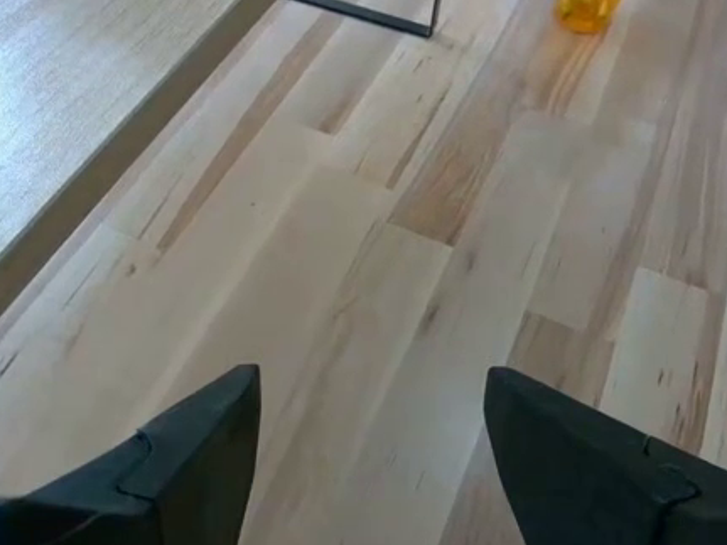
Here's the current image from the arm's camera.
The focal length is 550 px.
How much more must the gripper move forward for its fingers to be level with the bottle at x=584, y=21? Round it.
31cm
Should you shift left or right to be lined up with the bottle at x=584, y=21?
Right
